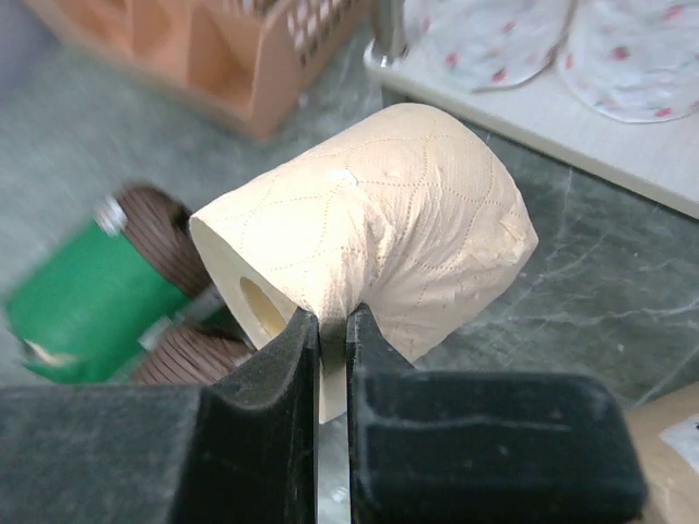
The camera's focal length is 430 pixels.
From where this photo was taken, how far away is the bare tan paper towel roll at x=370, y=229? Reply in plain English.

Measured from the camera, the bare tan paper towel roll at x=370, y=229 is 145 mm away.

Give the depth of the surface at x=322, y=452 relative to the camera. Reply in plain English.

The distance from the camera to the surface at x=322, y=452 is 315 mm.

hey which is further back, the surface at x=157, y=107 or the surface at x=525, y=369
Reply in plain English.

Between the surface at x=157, y=107 and the surface at x=525, y=369, the one lying at greater depth is the surface at x=157, y=107.

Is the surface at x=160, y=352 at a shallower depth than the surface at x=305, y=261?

No

